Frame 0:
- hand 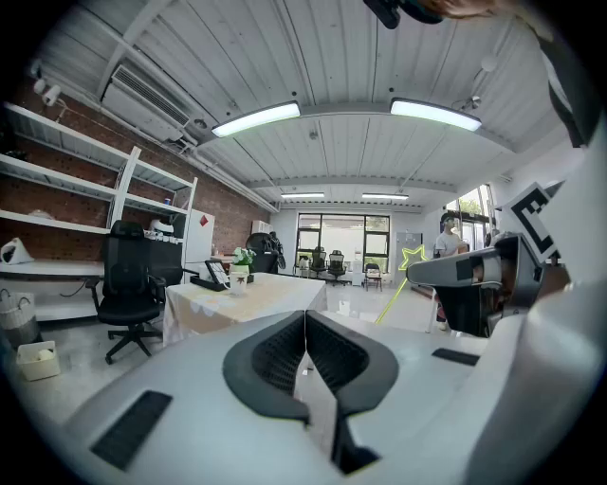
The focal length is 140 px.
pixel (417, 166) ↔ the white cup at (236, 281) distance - 3.6m
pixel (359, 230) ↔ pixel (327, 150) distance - 3.0m
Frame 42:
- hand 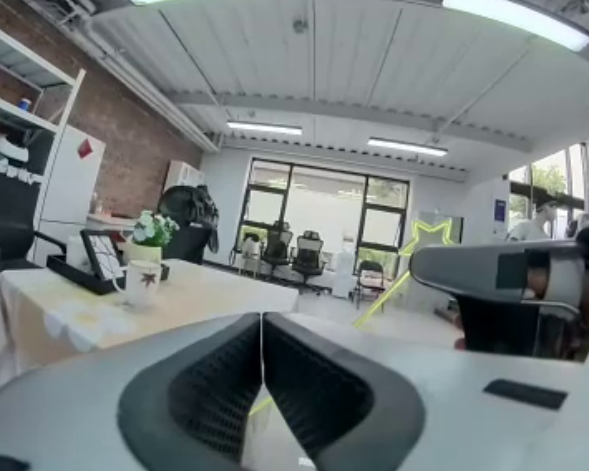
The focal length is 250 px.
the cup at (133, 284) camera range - 0.5m
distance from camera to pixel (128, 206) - 3.2m
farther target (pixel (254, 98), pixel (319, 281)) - pixel (319, 281)
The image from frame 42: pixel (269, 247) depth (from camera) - 4.9m
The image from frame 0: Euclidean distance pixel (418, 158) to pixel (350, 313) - 3.2m
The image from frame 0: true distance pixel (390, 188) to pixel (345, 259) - 2.6m
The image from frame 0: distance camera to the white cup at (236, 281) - 0.6m
